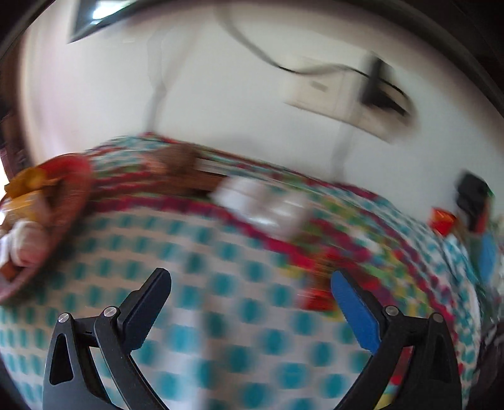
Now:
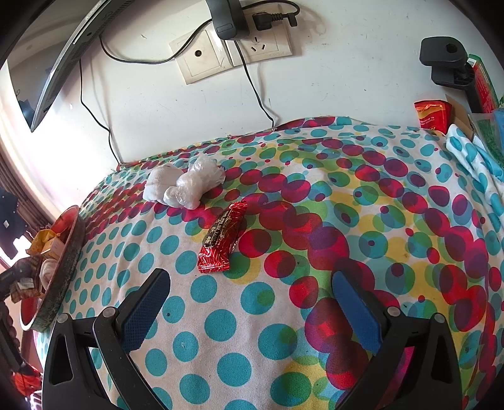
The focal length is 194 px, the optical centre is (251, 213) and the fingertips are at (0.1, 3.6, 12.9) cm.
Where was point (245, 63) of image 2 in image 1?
[353, 124]
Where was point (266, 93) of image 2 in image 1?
[350, 156]
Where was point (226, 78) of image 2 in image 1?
[327, 124]
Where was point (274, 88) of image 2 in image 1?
[358, 155]
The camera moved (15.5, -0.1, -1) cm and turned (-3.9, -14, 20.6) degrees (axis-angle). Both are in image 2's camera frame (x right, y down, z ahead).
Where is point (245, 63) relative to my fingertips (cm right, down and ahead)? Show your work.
In image 1: (353, 124)
Lens distortion: too large to triangulate
Depth ≈ 20.9 cm
Right of the camera ≈ -0.9 cm
Down from the camera ≈ -20.8 cm
Offset = (right, down, depth) - fingertips = (-0.9, -20.8, 20.9) - (0.1, 3.6, 12.9) = (-1.0, -24.4, 8.0) cm
Between the fingers? no
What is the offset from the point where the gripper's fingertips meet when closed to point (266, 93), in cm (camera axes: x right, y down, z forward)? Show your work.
In image 1: (350, 156)
Lens distortion: too large to triangulate
Depth ≈ 24.9 cm
Right of the camera ≈ 2.2 cm
Down from the camera ≈ -17.9 cm
Offset = (right, down, depth) - fingertips = (2.2, -17.9, 24.9) - (0.1, 3.6, 12.9) = (2.1, -21.5, 12.0) cm
Between the fingers? no
